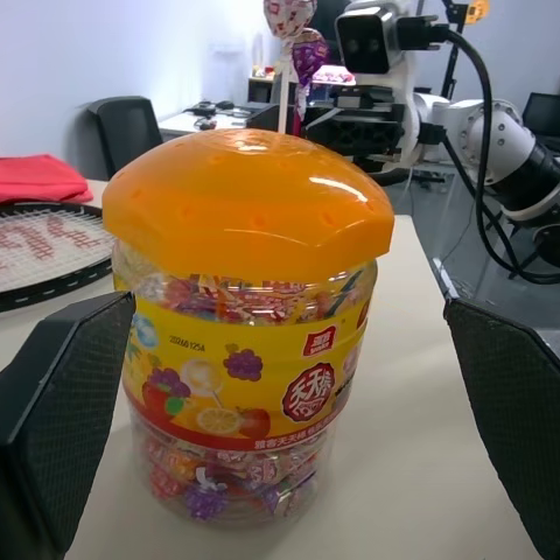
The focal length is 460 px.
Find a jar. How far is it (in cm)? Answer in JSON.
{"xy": [244, 316], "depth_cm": 17.3}
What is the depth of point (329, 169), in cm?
18.5
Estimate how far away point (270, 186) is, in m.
0.17
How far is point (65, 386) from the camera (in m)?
0.07
